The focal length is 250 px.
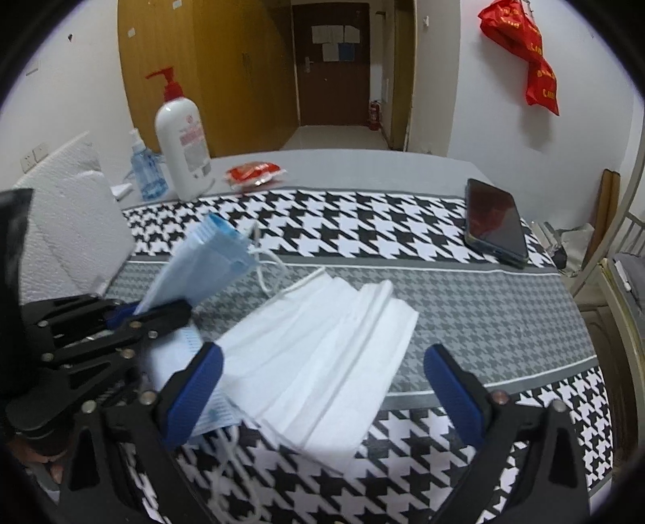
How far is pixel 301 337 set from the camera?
0.510 feet

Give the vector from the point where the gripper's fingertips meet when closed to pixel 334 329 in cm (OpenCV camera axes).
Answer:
(0.6, -0.2, 2.5)

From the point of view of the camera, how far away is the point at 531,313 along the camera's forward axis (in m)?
0.157

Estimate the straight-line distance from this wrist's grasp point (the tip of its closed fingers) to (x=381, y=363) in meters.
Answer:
0.039

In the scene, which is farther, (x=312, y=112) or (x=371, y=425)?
(x=312, y=112)

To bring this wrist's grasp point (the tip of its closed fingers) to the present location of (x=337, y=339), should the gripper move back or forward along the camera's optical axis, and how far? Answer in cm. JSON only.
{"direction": "forward", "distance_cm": 1.9}

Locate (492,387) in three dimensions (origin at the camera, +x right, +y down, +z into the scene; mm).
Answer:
(113, 75, 123)

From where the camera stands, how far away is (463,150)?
0.972 meters

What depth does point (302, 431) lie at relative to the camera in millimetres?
111

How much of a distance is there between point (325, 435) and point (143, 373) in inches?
3.95

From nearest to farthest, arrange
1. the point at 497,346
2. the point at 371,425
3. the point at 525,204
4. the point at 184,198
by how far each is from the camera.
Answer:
the point at 371,425, the point at 497,346, the point at 184,198, the point at 525,204

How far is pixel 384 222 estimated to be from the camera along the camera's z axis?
243 millimetres

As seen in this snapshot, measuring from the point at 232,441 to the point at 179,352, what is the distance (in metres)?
0.065

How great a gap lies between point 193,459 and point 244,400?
0.054 m

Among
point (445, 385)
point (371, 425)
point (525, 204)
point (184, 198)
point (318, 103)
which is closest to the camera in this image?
point (445, 385)

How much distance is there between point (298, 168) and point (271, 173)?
0.058 meters

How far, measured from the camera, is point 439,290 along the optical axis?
0.596 ft

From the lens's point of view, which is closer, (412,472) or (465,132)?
(412,472)

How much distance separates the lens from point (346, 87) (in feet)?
9.046

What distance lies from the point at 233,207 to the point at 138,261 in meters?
0.134

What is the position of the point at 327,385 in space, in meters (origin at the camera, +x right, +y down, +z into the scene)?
(0.003, 0.062, 0.128)

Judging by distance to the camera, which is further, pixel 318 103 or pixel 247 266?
pixel 318 103

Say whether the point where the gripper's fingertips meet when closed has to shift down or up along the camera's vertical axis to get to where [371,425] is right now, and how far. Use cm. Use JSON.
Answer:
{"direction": "down", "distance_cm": 4.8}

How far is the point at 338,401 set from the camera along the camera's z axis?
12.3cm

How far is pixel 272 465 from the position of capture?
104 mm

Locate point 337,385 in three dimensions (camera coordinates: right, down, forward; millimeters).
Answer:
(8, 62, 128)

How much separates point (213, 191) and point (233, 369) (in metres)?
0.270
